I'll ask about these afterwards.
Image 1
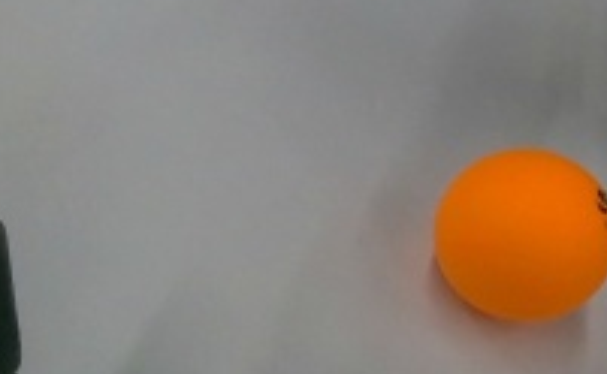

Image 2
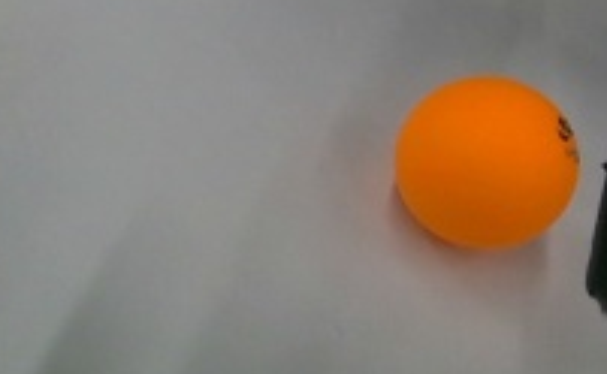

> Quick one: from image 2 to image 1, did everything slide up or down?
down
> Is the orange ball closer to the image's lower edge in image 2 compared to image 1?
no
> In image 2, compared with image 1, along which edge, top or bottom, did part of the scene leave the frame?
top
